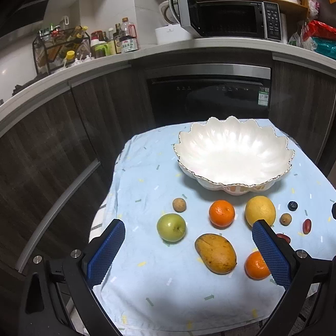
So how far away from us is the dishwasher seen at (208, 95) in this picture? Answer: about 0.645 m
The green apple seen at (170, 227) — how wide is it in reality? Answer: about 0.048 m
